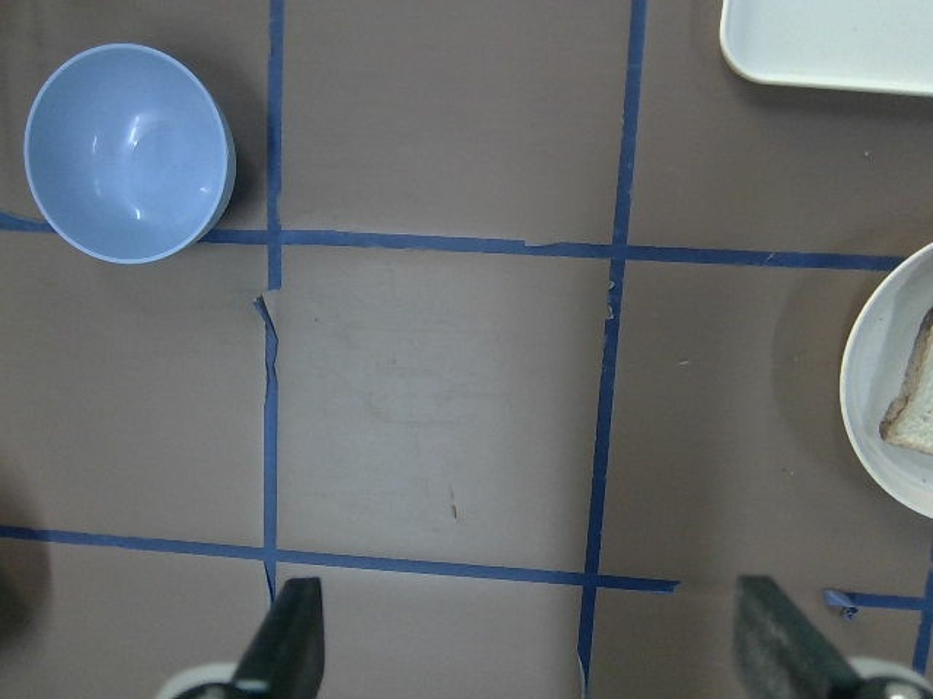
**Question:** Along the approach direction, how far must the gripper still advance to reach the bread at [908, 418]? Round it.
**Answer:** 0.28 m ahead.

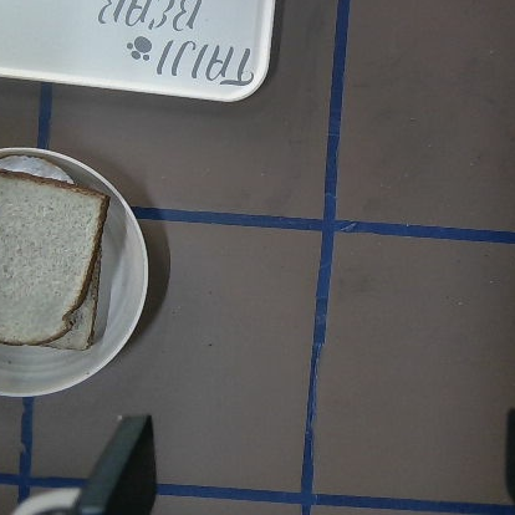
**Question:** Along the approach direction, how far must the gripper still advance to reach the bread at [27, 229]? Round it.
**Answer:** 0.29 m ahead.

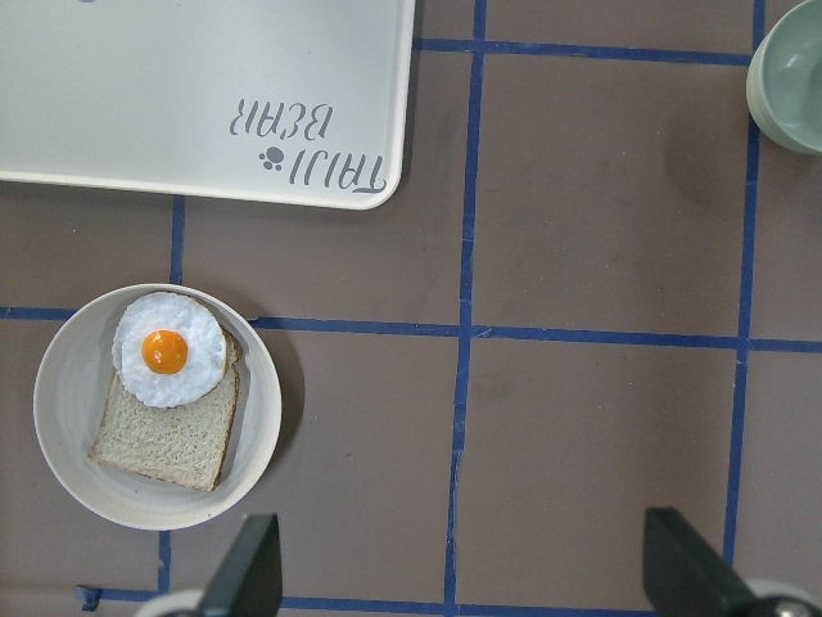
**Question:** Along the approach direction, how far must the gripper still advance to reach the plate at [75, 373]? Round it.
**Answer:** 0.33 m ahead.

